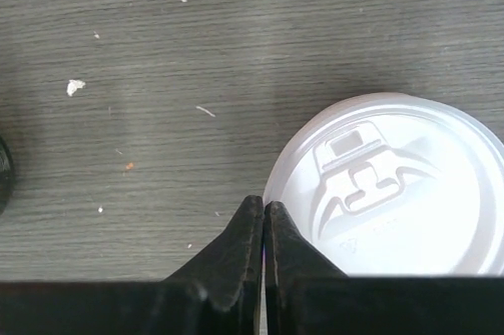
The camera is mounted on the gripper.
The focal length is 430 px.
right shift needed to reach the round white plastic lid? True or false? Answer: true
